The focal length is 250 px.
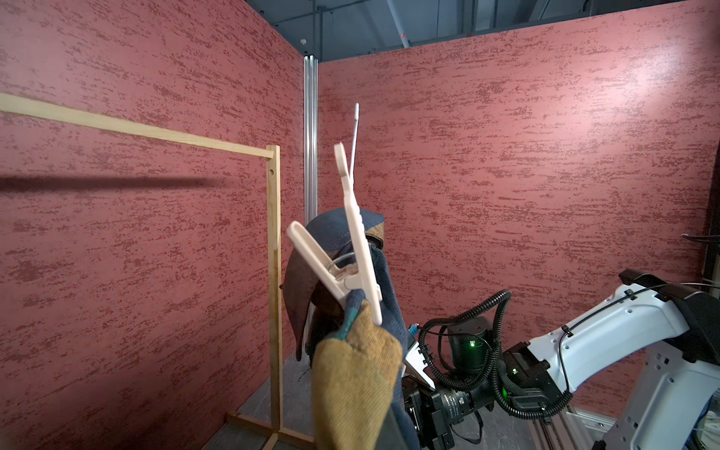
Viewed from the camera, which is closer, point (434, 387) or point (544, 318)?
point (434, 387)

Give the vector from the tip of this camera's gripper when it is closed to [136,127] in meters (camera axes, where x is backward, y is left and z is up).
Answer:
(-0.160, 0.224, 0.141)

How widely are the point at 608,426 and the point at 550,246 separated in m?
0.439

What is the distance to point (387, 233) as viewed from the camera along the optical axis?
82.4 cm

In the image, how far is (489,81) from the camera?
2.228ft

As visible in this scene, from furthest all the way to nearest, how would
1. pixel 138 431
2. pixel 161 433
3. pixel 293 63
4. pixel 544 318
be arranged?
1. pixel 293 63
2. pixel 544 318
3. pixel 161 433
4. pixel 138 431

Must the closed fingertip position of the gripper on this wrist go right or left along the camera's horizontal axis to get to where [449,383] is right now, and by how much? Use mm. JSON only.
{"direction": "right", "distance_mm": 134}

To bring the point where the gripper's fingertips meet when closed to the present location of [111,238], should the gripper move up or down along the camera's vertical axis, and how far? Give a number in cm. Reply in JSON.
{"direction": "up", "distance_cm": 2.9}

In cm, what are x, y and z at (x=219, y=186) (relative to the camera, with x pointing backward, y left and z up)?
(-55.2, 30.0, 7.5)

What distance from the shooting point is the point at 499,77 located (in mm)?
670

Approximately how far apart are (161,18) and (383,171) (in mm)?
587

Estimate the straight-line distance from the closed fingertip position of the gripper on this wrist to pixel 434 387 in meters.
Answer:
0.331

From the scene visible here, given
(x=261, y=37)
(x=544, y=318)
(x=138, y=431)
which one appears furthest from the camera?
(x=544, y=318)

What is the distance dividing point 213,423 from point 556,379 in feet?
2.276

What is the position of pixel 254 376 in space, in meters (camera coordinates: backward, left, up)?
(-0.702, 0.286, -0.400)

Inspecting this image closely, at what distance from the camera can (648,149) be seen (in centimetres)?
58.4

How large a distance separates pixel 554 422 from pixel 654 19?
0.914 metres

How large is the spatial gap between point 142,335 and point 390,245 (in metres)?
0.628

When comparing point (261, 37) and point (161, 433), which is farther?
point (261, 37)

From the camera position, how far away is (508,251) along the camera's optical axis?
2.316ft

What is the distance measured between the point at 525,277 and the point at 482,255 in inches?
4.78

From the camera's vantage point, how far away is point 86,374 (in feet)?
1.194

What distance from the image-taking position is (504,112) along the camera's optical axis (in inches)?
26.56

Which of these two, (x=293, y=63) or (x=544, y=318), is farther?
(x=293, y=63)

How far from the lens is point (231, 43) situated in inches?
21.82

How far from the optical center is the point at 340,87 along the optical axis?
0.830 m

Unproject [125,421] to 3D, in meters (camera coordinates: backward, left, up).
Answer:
(-0.415, 0.383, -0.306)
